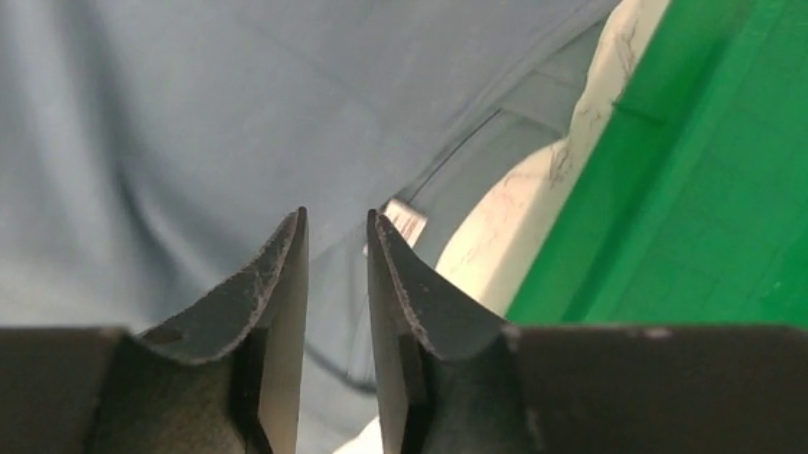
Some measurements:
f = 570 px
**For the longest reach from an image edge to the fabric at [181, 23], should the arm enter from the right or left edge?**
Right

**Would the green tray at [681, 227] get closer to the centre if the camera's view shifted left?**
No

**Would the test x > width / 2 evaluate to true for the fabric at [181, 23]?**
No

